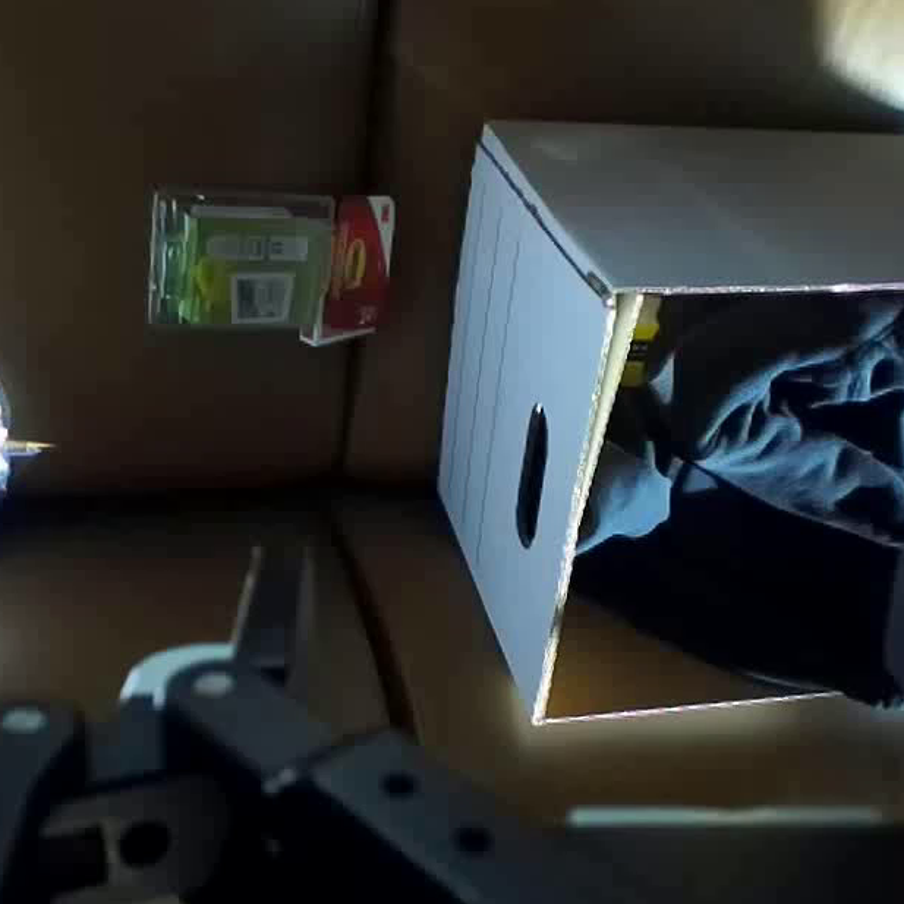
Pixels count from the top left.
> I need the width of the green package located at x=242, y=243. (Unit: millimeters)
122mm
